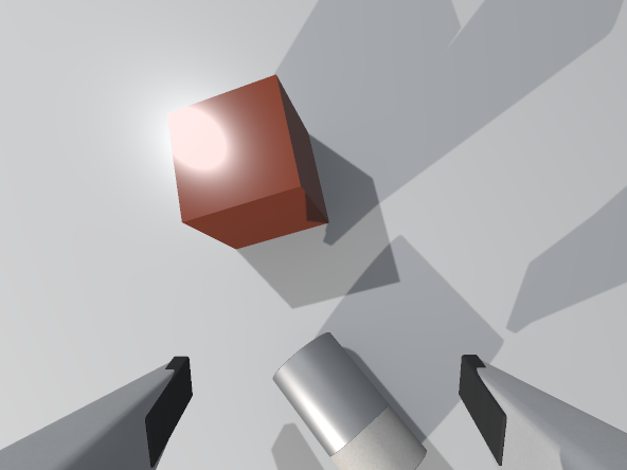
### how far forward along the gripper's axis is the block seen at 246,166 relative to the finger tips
about 1.9 centimeters

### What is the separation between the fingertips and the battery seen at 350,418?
about 1.5 centimeters

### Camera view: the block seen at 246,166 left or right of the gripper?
left

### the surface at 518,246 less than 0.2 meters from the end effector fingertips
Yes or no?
yes

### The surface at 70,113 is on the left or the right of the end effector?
left

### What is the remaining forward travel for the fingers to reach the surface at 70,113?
about 10.5 centimeters

